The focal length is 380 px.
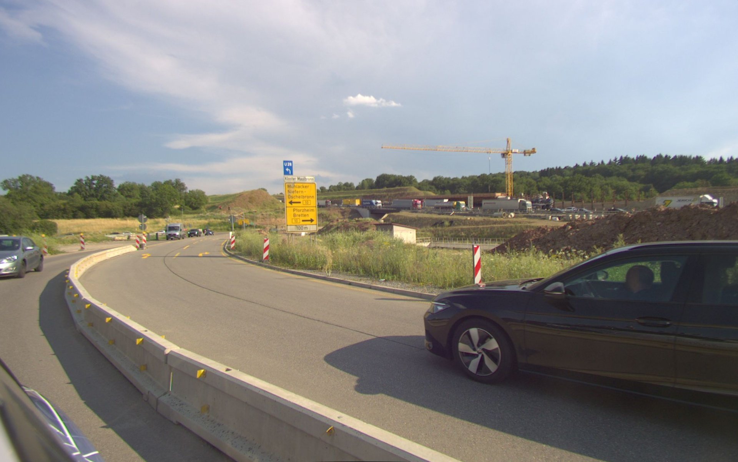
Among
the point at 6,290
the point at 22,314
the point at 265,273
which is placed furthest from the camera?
the point at 265,273

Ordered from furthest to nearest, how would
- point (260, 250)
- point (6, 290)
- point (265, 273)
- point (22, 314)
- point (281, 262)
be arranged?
point (260, 250)
point (281, 262)
point (265, 273)
point (6, 290)
point (22, 314)

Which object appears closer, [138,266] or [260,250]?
[138,266]

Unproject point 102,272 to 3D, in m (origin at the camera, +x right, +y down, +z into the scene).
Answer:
(-10.85, 1.73, 15.97)

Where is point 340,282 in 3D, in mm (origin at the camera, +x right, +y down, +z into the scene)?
(-718, 1634, 12198)

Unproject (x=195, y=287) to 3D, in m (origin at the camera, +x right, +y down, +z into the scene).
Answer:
(-4.96, 1.66, 11.36)

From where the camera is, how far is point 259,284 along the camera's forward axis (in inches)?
478

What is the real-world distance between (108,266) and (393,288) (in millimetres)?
15564

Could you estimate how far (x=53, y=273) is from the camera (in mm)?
15562

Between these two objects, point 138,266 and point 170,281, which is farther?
point 138,266

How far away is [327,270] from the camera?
1537 cm

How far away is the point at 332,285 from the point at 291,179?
1285 cm

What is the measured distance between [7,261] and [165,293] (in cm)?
798

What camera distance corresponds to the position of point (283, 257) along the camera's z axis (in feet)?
64.1

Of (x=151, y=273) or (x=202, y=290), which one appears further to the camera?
(x=151, y=273)

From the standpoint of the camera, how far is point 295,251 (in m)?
17.3

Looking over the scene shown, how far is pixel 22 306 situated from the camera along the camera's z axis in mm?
8245

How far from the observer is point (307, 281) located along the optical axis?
1291cm

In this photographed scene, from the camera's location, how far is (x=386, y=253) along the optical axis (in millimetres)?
15700

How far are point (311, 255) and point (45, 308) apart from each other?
1061 centimetres

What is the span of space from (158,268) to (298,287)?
965 centimetres

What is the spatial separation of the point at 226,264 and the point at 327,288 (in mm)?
10673

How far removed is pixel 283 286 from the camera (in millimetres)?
11601
